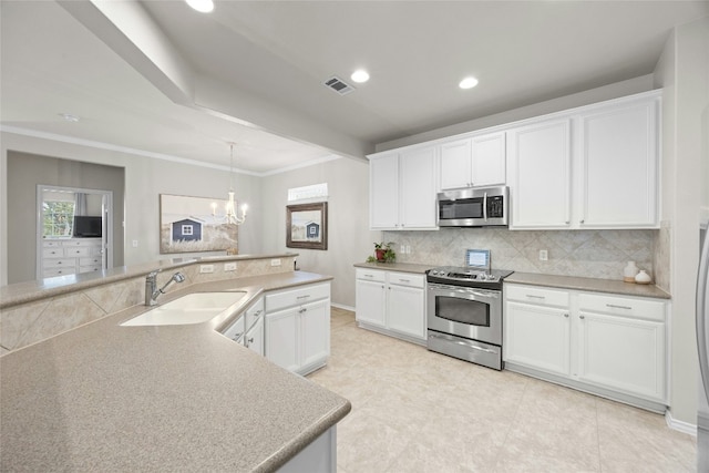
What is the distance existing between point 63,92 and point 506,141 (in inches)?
178

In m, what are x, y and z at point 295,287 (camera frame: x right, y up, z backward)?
(-0.53, -0.45, -2.57)

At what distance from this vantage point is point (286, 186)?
6.24 meters

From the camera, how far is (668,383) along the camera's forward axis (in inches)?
80.8

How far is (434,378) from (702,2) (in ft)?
10.5

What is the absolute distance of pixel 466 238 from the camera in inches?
143

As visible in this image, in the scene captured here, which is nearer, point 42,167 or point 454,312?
point 454,312

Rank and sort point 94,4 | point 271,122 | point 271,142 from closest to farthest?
point 94,4 → point 271,122 → point 271,142

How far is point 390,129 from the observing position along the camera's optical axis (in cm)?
387

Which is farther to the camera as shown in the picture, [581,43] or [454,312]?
[454,312]

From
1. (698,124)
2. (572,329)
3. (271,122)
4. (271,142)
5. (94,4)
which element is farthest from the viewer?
(271,142)

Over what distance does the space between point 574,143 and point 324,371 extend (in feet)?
10.3

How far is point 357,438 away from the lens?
1.90m

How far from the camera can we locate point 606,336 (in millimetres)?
2303

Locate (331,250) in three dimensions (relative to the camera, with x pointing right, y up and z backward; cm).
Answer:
(-42, -26, -529)

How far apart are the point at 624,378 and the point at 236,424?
290 cm

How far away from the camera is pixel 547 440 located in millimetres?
1874

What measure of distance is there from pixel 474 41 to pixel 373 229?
2.55 m

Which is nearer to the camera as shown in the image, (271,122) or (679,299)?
(679,299)

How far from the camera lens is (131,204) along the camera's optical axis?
4922 millimetres

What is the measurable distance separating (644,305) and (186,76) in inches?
155

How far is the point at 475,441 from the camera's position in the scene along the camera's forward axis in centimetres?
187

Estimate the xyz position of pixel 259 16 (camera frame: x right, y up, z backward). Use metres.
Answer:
(-0.61, 1.42, -1.86)
